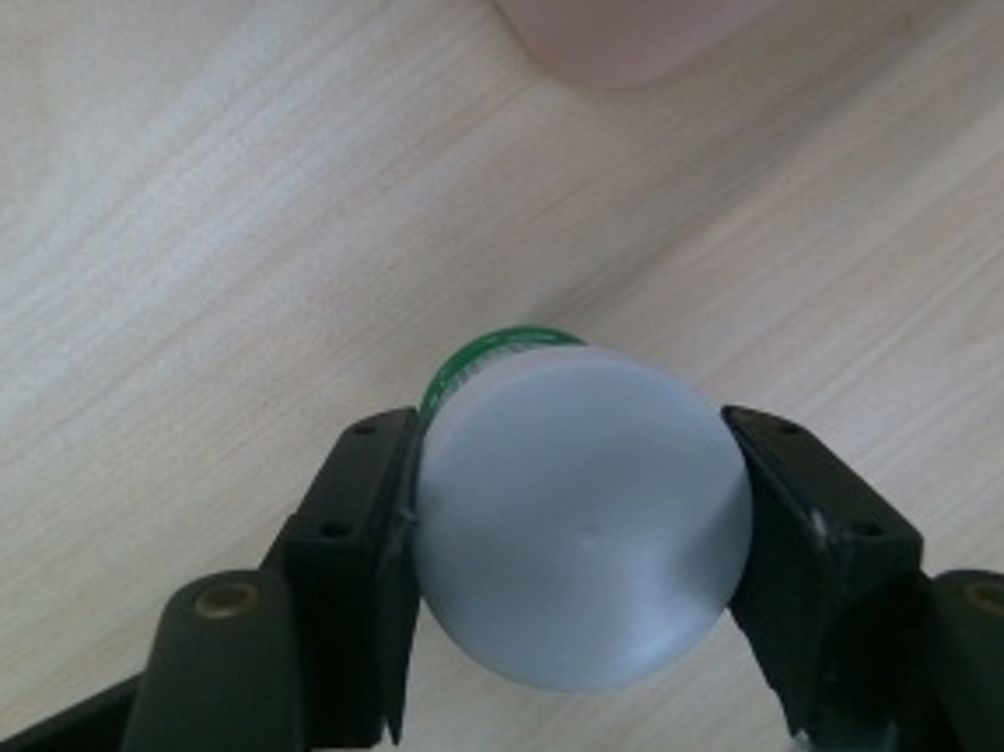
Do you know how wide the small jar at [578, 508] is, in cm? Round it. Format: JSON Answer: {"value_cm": 4}
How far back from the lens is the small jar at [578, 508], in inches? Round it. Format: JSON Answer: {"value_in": 3}
